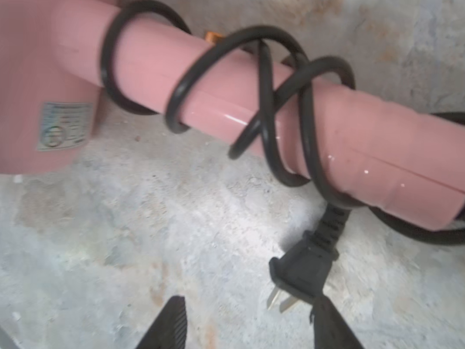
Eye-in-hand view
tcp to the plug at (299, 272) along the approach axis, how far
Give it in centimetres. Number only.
2.9

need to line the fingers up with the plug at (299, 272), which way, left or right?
right

